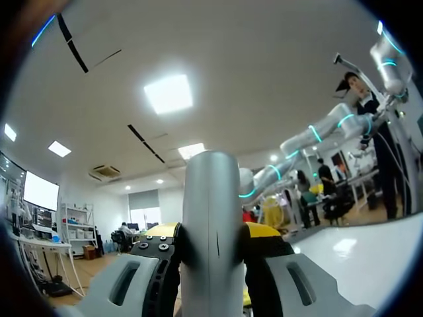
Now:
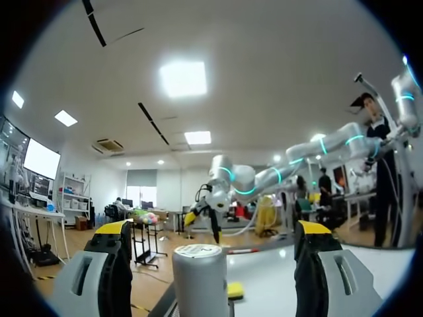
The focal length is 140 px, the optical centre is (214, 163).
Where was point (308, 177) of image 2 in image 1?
[308, 170]
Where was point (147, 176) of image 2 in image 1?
[148, 198]
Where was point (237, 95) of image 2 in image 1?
[223, 102]
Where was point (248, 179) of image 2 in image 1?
[247, 181]
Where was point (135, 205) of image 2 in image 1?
[140, 227]
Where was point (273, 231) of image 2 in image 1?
[284, 230]
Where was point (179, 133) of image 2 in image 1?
[173, 149]
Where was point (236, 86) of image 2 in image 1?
[221, 93]
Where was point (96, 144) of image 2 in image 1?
[93, 171]
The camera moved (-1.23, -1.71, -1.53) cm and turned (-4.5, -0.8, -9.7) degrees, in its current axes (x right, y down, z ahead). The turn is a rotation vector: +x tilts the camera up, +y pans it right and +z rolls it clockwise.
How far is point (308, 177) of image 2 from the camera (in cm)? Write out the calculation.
Same point in image 1: (308, 170)
Lens distortion: too large to triangulate
Depth by eye ≈ 405.2 cm
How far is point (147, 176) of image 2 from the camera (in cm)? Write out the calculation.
Same point in image 1: (148, 198)
Lens distortion: too large to triangulate
Depth by eye ≈ 512.8 cm
